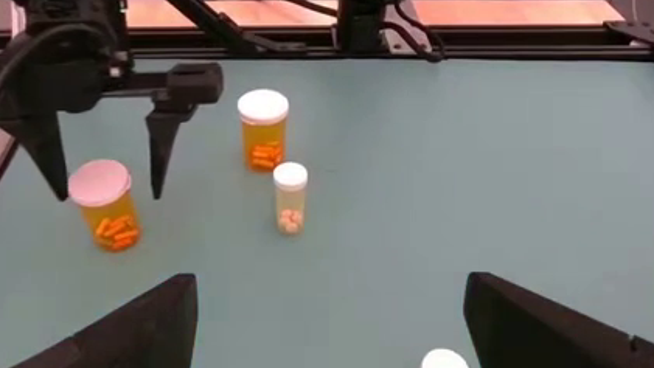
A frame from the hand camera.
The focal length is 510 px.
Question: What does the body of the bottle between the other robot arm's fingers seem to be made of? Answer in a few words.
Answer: Translucent orange plastic

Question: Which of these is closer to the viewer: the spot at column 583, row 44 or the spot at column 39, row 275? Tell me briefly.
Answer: Looks like the spot at column 39, row 275.

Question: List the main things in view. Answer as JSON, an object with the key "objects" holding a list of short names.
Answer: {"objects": ["orange pill bottle", "orange pill bottle", "small clear pill bottle", "white round object at the bottom edge", "black robot arm with gripper", "black gripper fingers at the bottom", "grey-green tabletop", "black cables"]}

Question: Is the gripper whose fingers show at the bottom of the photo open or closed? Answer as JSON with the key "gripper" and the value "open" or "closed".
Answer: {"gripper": "open"}

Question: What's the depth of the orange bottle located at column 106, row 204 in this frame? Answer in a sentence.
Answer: I'd estimate 359 millimeters.

